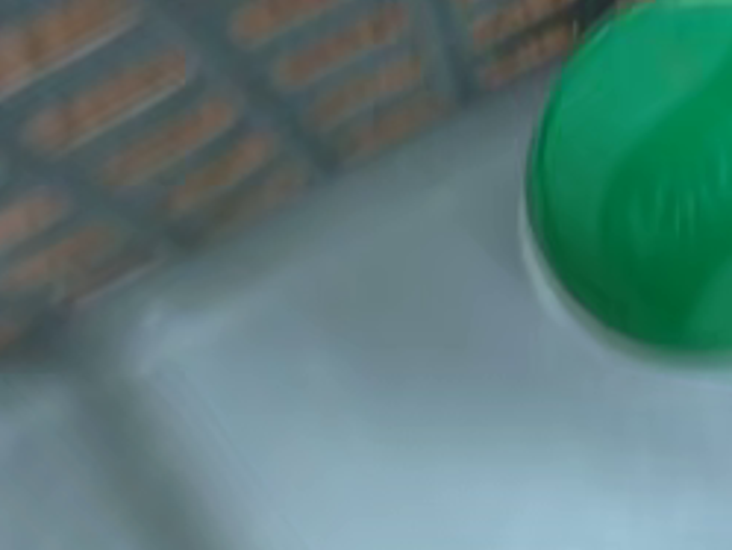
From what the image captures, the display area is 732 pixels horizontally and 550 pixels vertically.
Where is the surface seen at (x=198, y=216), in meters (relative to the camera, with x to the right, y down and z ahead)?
(-0.035, -0.013, 0.224)

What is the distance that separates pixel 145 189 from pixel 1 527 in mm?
110

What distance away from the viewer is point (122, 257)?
9.00 inches

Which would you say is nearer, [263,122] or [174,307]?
[263,122]

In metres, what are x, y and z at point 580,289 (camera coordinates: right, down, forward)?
(0.037, 0.002, 0.164)

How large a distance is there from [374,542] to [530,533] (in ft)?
0.131

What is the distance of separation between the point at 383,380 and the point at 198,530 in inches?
2.37

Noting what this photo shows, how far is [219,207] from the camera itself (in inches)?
8.89

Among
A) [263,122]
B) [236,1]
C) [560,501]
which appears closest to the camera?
[236,1]

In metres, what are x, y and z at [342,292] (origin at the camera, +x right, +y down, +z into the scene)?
(-0.005, 0.005, 0.249)

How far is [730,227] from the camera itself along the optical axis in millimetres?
157

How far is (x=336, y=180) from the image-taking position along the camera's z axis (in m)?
0.241

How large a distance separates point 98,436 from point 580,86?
0.512ft

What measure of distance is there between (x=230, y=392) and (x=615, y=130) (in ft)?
0.425

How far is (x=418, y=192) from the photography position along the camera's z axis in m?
0.246

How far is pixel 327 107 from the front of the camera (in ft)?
0.666

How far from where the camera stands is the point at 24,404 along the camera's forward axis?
0.258m

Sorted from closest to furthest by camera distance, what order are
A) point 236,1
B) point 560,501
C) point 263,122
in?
point 236,1
point 263,122
point 560,501

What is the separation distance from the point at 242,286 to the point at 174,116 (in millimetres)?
80

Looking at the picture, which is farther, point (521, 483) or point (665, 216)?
point (521, 483)

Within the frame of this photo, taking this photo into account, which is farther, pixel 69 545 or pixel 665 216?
pixel 69 545

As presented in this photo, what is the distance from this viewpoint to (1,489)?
25.9cm

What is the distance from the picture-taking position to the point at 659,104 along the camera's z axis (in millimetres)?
161
